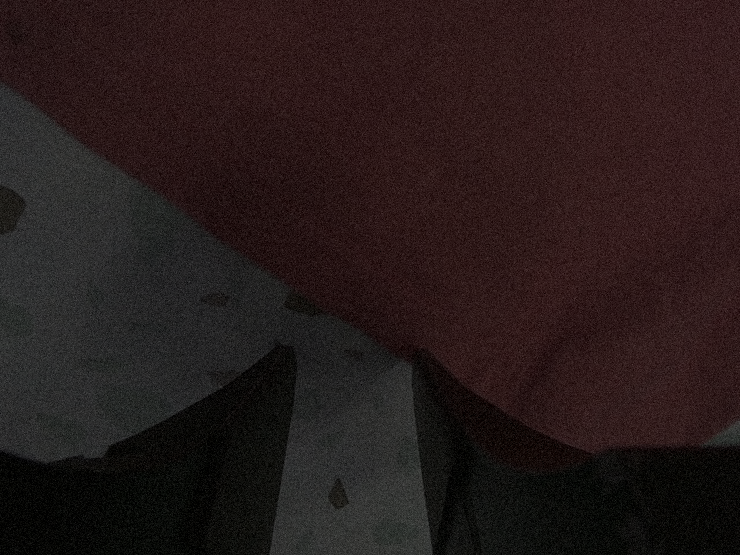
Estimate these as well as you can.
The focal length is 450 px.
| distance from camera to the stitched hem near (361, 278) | 14 centimeters |
